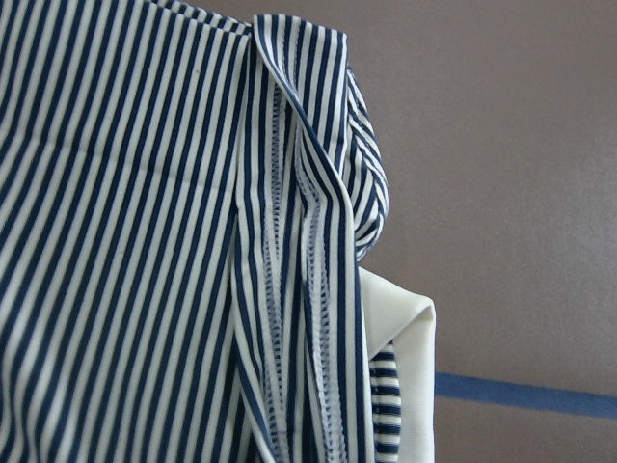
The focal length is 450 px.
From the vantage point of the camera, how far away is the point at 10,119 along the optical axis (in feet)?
0.589

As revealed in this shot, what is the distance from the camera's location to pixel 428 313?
18.0 centimetres

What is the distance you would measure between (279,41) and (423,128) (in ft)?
0.280

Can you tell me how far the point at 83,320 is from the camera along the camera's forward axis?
16.1 centimetres

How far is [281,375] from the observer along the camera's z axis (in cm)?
16.3

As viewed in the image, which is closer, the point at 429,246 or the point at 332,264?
the point at 332,264

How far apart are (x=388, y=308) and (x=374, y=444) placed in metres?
0.049

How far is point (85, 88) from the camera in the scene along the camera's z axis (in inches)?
7.32

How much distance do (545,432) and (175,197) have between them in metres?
0.188

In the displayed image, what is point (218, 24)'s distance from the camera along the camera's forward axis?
0.208 metres

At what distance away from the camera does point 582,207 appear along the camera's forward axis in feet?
0.782

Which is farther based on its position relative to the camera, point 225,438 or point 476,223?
point 476,223

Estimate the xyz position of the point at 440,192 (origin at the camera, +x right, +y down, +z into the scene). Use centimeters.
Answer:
(6.5, -1.9, 22.2)

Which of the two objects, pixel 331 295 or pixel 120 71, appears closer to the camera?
pixel 331 295

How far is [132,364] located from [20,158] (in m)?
0.093

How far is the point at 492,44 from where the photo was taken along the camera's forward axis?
0.862 ft

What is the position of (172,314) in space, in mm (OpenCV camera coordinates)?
(-52, 32, 167)

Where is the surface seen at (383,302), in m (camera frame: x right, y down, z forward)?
(0.028, 0.028, 0.173)

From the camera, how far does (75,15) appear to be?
0.623ft

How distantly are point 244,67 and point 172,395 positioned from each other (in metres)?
0.142

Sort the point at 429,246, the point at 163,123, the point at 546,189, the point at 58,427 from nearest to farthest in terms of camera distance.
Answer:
the point at 58,427, the point at 163,123, the point at 429,246, the point at 546,189

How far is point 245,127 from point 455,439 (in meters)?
0.159

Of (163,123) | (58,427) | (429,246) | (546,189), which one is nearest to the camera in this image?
(58,427)
